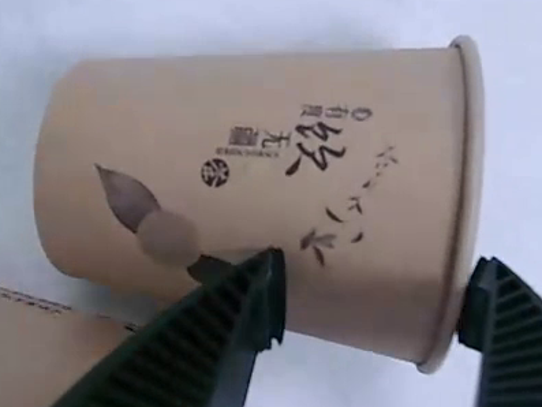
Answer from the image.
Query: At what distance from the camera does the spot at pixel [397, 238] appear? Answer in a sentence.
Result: It's 4.5 in away.
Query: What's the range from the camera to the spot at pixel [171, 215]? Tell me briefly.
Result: Estimated at 5.2 in.
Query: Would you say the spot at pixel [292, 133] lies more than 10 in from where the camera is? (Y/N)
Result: N
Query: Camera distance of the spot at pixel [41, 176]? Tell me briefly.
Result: 5.6 in from the camera.
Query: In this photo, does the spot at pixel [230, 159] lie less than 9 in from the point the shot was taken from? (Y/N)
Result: Y
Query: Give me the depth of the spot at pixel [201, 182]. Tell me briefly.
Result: 5.1 in from the camera.
